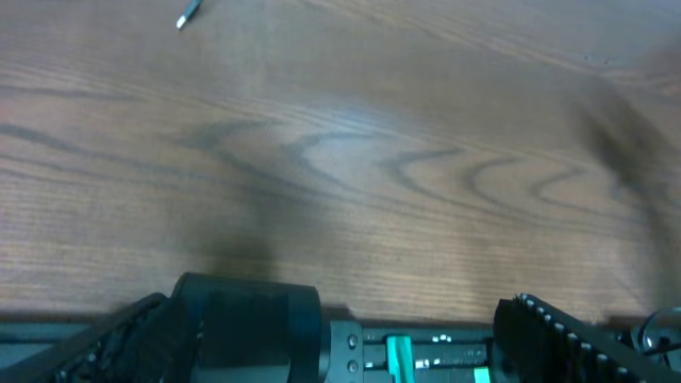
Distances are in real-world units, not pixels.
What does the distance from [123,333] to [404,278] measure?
0.982 feet

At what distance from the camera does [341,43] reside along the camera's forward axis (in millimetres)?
440

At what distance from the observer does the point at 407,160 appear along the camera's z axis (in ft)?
1.313

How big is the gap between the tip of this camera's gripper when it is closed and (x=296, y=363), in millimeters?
66

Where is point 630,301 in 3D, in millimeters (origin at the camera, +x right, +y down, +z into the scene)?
(347, 132, 413)

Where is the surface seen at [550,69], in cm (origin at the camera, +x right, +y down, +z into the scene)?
(32.6, -19.2, 53.8)

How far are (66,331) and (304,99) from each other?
0.971ft

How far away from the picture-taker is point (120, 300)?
276mm

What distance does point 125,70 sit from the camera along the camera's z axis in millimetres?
348

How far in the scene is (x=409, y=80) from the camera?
44.8 cm

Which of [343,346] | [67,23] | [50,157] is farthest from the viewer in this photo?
[67,23]

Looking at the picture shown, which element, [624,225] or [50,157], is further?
[624,225]

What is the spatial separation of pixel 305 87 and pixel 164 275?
0.245 m

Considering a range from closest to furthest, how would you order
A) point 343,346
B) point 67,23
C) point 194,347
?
point 194,347 < point 343,346 < point 67,23

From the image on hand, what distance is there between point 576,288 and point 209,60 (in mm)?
492

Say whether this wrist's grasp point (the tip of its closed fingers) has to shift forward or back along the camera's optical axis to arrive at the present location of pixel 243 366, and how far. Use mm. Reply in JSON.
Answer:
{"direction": "forward", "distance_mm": 42}

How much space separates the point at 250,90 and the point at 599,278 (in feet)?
1.527

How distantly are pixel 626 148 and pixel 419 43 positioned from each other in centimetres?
35.2

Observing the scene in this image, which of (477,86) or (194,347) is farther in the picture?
(477,86)

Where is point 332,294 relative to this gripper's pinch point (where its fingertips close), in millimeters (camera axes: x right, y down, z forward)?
(-9, 62, 228)

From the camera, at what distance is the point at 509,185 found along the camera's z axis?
428 millimetres

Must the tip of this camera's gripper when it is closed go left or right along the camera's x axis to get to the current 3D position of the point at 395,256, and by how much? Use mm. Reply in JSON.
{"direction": "right", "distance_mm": 54}

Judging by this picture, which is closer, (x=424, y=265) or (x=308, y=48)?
(x=424, y=265)

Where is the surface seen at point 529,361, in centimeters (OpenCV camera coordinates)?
(4.7, 4.3, 8.7)

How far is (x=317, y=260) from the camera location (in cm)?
33.0

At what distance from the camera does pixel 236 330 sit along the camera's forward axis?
0.150 m

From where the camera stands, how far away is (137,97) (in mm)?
342
